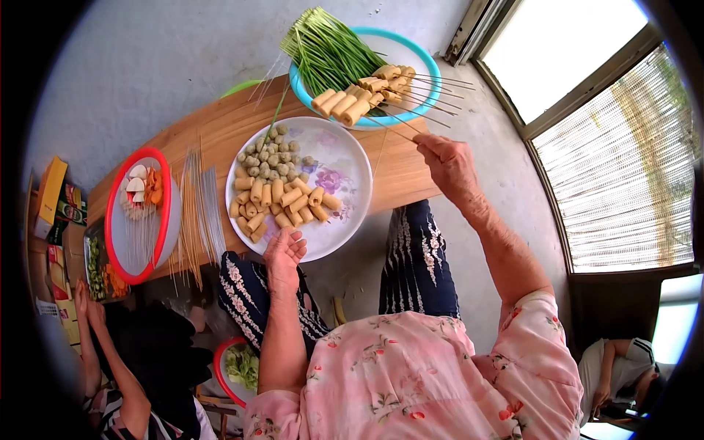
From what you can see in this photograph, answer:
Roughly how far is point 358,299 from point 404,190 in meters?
0.447

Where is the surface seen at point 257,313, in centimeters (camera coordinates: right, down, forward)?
(-19.2, 17.4, 34.0)

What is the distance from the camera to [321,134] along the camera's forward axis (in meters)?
0.547

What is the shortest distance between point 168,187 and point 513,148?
1398mm

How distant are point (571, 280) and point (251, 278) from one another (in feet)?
4.904

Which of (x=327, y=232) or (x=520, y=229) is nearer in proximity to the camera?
(x=327, y=232)

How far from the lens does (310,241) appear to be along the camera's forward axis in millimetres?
499

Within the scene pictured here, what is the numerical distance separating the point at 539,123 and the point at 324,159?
3.738 feet

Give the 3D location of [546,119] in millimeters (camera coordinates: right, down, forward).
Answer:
(942, -504, 810)

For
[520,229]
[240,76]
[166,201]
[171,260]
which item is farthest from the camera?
[520,229]

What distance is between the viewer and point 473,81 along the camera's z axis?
39.46 inches

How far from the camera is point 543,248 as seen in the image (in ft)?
2.944

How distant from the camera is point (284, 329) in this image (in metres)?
0.331

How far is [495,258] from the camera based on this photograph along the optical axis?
0.285m

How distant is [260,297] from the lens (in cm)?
35.8

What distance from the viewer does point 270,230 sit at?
48.7 centimetres

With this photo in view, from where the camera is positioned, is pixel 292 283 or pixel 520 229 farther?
pixel 520 229

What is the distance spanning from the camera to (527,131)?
94.7 cm

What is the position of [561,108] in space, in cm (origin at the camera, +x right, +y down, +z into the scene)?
(95.3, -52.2, 68.4)

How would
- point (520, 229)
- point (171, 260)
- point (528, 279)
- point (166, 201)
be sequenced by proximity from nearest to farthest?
point (528, 279) < point (166, 201) < point (171, 260) < point (520, 229)

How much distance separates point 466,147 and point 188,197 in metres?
0.658

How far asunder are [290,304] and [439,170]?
1.072 ft

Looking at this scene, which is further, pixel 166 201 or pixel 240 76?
pixel 240 76
